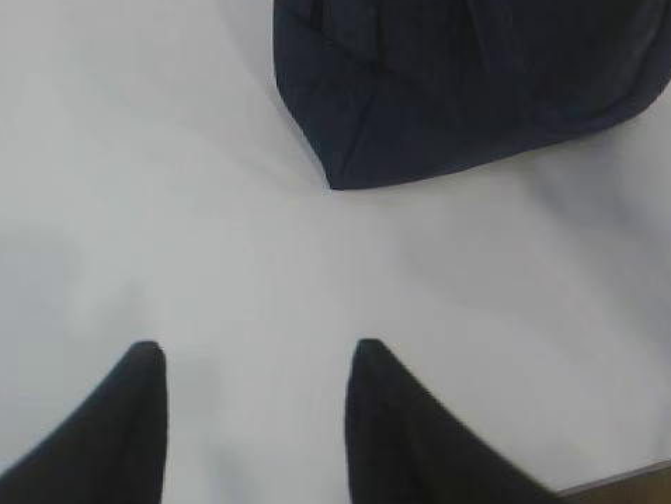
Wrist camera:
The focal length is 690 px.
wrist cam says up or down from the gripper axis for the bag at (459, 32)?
Up
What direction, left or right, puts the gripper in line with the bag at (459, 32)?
Right
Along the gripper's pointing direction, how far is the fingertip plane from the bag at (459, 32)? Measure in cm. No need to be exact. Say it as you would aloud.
Twenty-four centimetres
